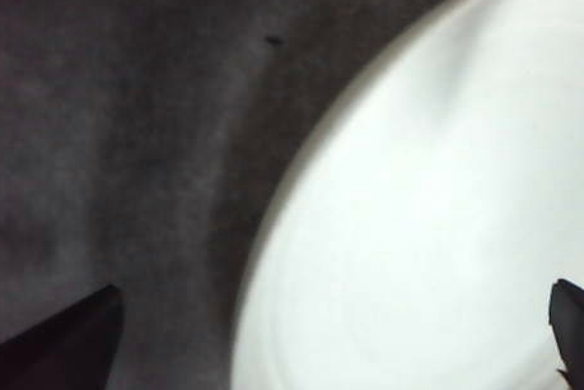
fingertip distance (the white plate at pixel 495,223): 3.4in.
